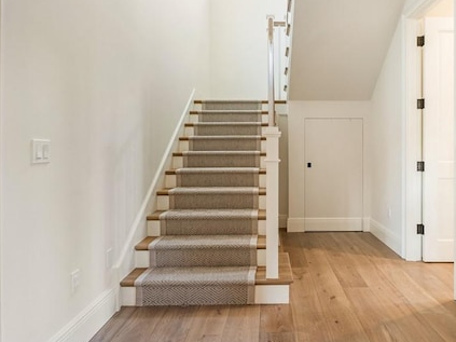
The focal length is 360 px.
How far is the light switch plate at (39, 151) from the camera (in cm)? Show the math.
Endpoints: (40, 138), (40, 163)
Physical size ≈ 10.8 cm
Size in the image = 163 - 138 = 25 px
Distance from the camera = focal length × physical size / size in the image = 360 × 10.8 / 25 = 155.5 cm
